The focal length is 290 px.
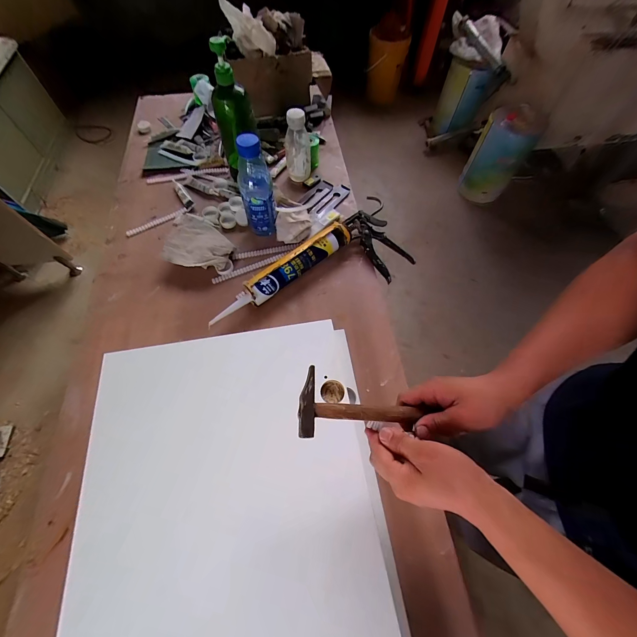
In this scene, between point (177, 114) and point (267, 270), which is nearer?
point (267, 270)

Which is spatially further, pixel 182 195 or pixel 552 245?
pixel 552 245

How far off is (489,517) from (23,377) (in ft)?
5.555

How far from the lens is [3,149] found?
146.8cm

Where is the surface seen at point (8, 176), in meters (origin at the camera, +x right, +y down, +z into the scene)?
(-1.618, -0.741, 1.503)

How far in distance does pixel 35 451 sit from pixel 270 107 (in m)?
1.452

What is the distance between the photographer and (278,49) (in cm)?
74.4

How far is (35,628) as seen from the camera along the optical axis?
0.355 metres

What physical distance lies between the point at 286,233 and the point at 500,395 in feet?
1.569

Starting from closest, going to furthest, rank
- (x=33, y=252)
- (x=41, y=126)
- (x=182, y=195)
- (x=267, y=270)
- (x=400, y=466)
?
(x=400, y=466) → (x=267, y=270) → (x=182, y=195) → (x=33, y=252) → (x=41, y=126)

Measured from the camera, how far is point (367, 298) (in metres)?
0.587

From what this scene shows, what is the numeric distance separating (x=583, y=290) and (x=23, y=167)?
2387 millimetres

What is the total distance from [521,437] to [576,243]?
167.4cm

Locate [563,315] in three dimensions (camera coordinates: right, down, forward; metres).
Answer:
(0.267, -0.003, 0.311)

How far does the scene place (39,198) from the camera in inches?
64.50

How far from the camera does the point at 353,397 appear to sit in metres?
0.454

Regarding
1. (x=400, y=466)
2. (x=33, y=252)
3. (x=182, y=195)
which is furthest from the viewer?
(x=33, y=252)

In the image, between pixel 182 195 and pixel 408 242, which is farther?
pixel 408 242

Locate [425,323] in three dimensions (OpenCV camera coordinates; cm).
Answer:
(55.5, 2.8, 148.6)

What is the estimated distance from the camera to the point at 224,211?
66.2 cm

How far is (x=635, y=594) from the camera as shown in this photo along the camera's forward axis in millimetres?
209

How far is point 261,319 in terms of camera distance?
0.537m

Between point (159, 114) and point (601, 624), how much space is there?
1226 millimetres
